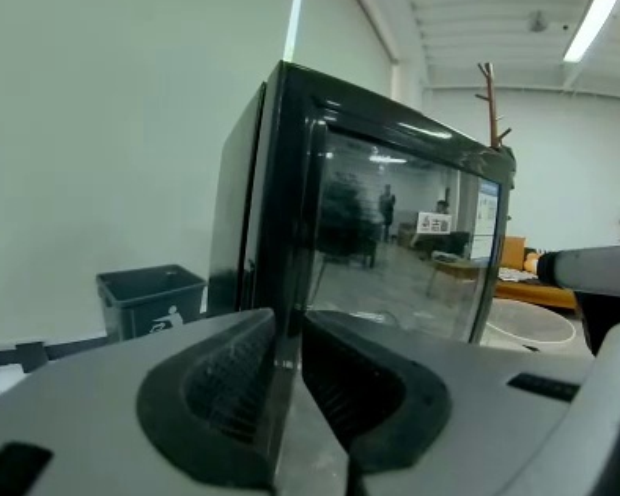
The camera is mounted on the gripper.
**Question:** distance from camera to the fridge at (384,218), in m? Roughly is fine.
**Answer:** 0.19 meters

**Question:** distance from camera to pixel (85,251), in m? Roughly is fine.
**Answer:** 0.47 meters

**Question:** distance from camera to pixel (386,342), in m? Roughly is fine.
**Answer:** 0.08 meters

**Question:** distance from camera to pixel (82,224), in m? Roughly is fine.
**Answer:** 0.45 meters

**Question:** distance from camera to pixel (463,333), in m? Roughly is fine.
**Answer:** 0.33 meters

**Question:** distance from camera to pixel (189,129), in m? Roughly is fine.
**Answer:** 0.61 meters

